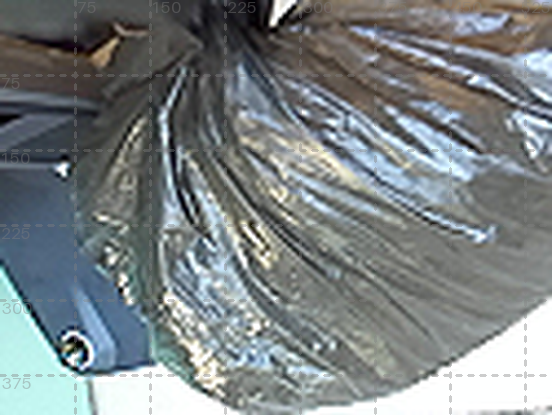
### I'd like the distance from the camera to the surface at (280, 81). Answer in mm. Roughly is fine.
The depth is 112mm.

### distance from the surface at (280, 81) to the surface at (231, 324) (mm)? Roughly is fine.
About 92mm apart.

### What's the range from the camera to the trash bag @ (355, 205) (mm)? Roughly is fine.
Around 121mm.

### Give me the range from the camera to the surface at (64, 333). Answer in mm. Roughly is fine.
It's roughly 616mm from the lens.

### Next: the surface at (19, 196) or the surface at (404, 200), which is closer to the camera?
The surface at (404, 200) is the nearer one.

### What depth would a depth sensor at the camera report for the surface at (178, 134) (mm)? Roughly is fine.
127mm.

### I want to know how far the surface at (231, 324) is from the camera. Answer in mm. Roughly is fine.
154mm or so.

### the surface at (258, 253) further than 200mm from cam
no

